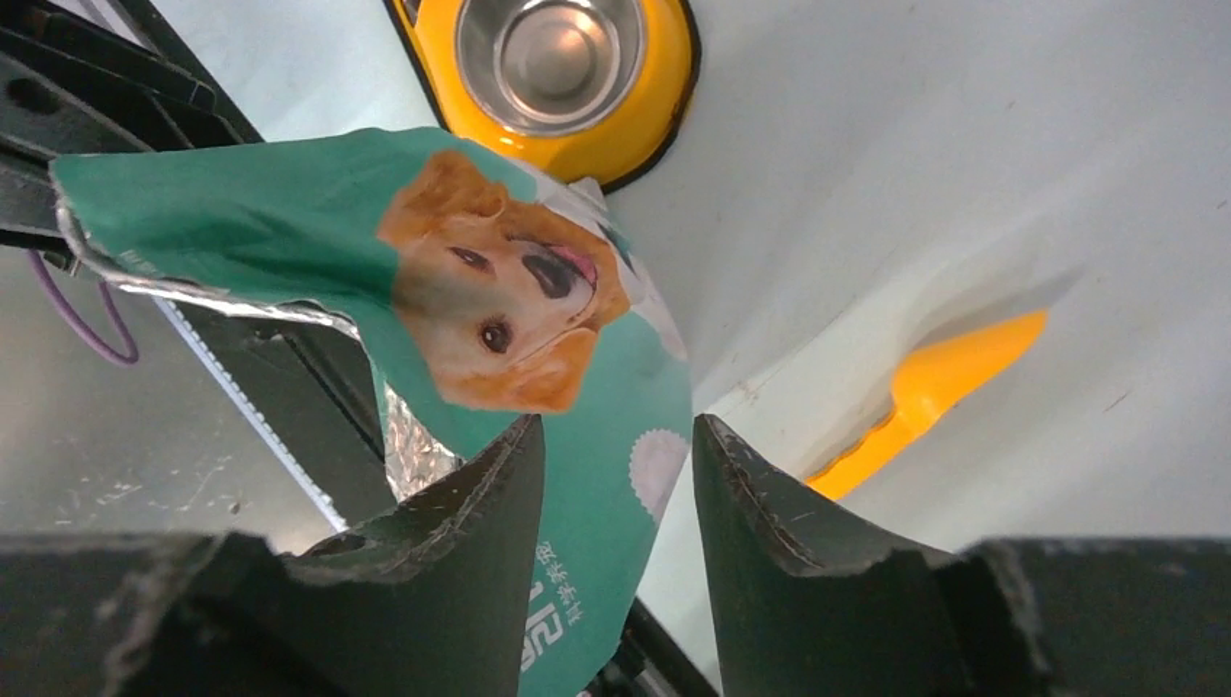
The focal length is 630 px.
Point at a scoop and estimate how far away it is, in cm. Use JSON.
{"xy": [951, 366], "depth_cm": 43.5}
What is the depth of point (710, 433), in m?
0.123
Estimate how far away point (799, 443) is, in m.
0.494
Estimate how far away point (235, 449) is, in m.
0.520
